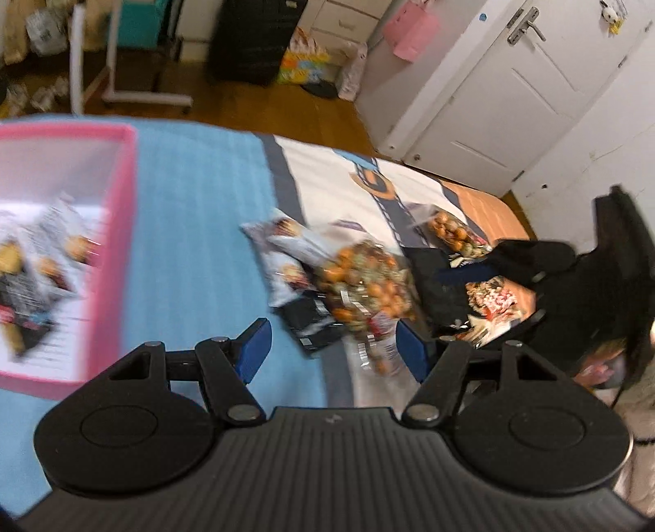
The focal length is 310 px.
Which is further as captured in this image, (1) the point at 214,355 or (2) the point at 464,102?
(2) the point at 464,102

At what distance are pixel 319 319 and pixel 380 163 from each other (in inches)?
13.80

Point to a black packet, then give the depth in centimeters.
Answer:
(315,323), 28.7 centimeters

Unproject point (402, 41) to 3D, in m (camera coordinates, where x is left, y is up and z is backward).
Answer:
(-0.312, 0.927, -1.080)

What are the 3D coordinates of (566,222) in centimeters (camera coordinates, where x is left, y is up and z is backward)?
(-134.9, 17.7, -136.7)

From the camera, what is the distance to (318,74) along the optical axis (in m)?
1.491

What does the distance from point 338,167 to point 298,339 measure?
0.959 feet

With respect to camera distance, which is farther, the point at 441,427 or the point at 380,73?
the point at 380,73

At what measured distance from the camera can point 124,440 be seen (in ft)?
0.141

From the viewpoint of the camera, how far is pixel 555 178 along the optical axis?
1409 millimetres

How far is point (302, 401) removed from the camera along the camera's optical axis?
250 mm

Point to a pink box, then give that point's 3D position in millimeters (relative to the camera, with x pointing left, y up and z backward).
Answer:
[119, 213], at (161, 30, -189)

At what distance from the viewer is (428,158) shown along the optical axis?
4.655 feet

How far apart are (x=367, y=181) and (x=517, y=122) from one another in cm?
129.1

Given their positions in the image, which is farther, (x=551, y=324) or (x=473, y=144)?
(x=473, y=144)

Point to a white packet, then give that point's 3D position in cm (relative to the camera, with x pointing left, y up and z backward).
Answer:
(287, 254), at (4.4, -0.1, -30.2)

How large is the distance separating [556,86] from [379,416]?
171.2cm

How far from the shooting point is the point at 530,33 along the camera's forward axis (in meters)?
0.811

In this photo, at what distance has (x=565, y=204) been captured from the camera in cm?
136.5

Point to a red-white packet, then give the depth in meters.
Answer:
(495, 299), 0.349 meters

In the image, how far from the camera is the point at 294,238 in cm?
29.0
